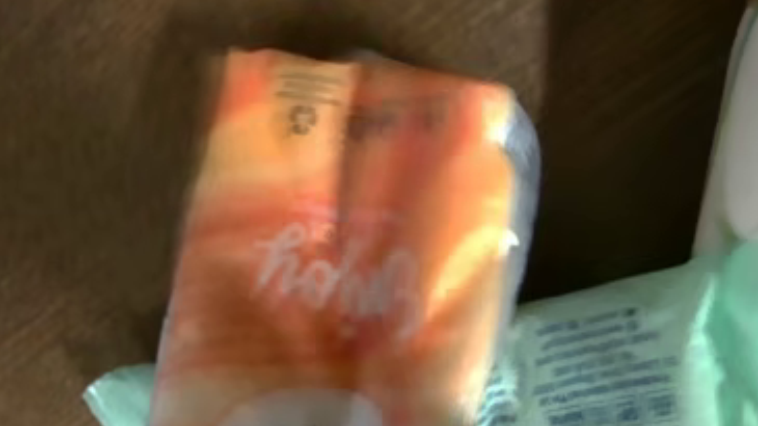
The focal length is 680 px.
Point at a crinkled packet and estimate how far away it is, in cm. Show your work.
Location: (356, 231)
Opposite edges: (175, 280), (492, 349)
Apparent size = sqrt((492 - 175)^2 + (349 - 280)^2) = 324 px
Real size: about 4.8 cm
Depth = focal length * real size / apparent size = 680 * 4.8 / 324 = 10.1 cm
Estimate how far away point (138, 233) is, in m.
0.142
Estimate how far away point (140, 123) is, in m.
0.136
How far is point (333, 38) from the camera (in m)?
0.129
